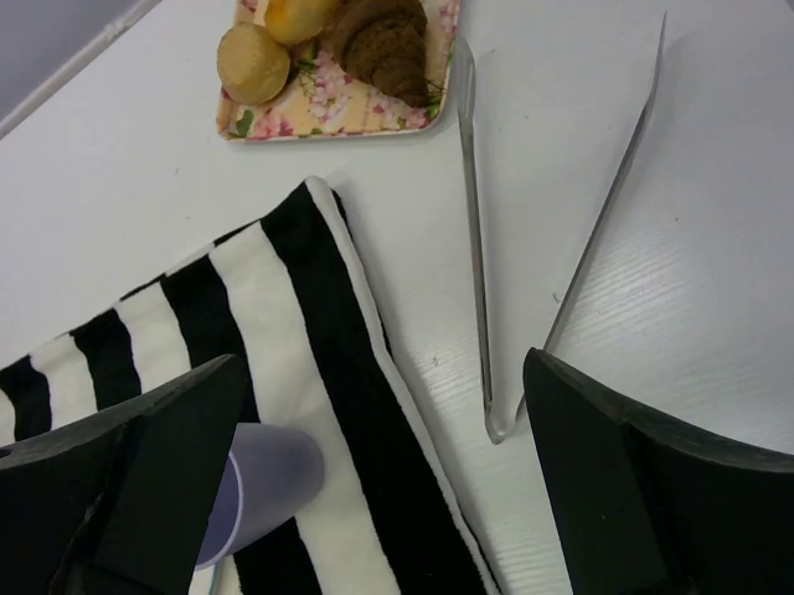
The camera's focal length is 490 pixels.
1. Which side of the striped cloth at x=277, y=296 would you tap to send it away from the middle of the picture, left or right?
a: right b: left
a
2. Where should a robot be, right or left of the striped cloth at x=277, y=296, to push it away from the side edge of the picture it's nearest?
a: left b: right
a
